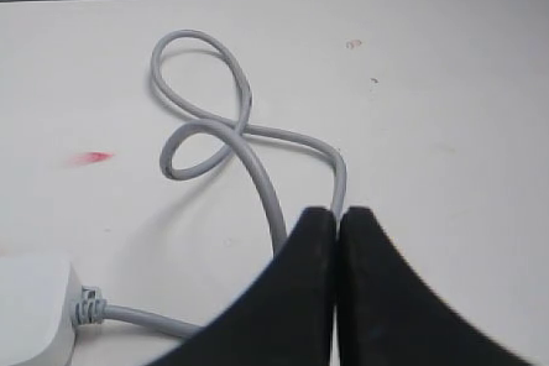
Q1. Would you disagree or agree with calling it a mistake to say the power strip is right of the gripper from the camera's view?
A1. agree

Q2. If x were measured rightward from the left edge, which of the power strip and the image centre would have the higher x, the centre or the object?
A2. the centre

